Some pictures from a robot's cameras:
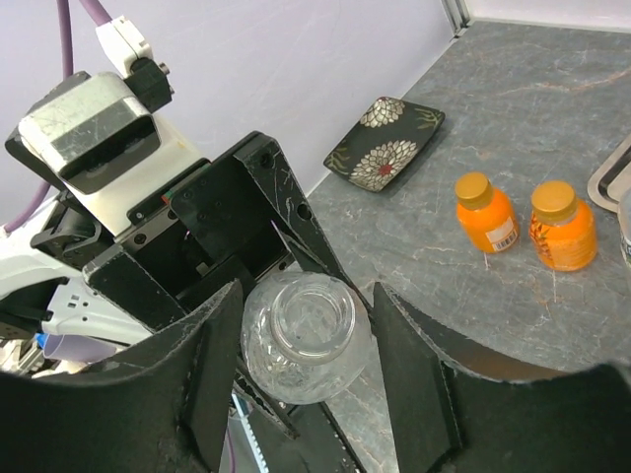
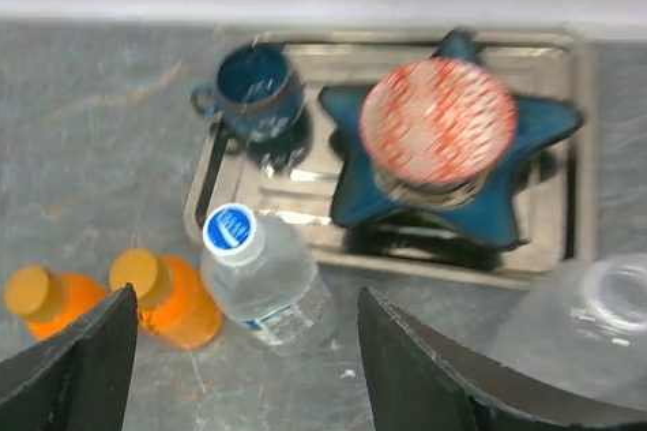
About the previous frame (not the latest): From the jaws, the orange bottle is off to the right as seen in the photo.
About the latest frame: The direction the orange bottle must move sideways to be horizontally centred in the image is right.
